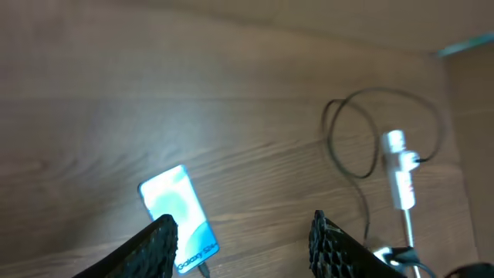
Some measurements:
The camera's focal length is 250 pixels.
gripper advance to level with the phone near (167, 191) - 10in
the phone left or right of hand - Left
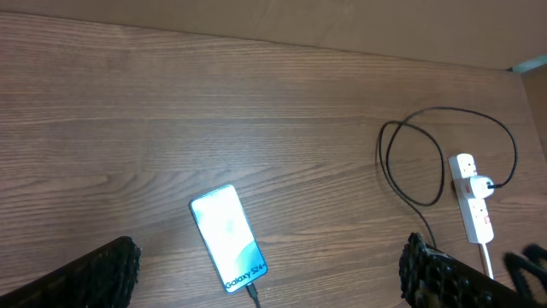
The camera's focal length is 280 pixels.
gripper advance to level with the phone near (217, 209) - 12in
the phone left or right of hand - Left
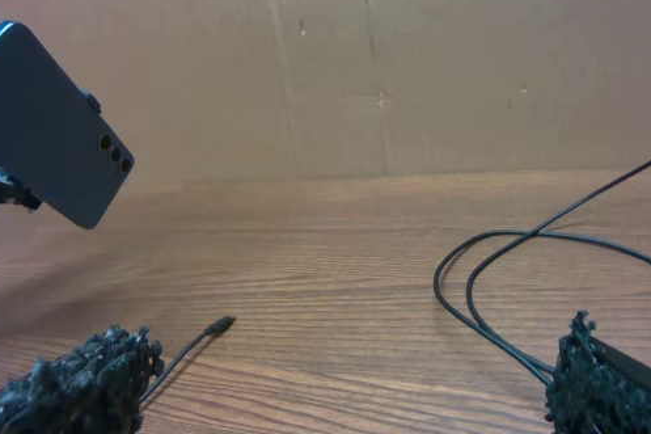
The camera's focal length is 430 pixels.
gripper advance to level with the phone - 8in
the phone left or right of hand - Left
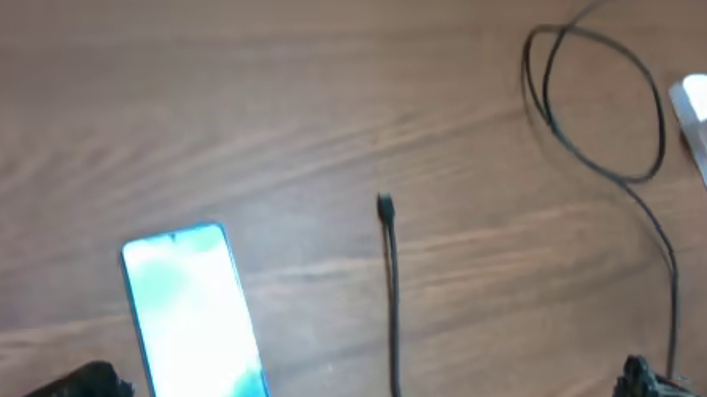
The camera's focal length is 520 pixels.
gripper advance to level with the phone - 9in
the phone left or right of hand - Left
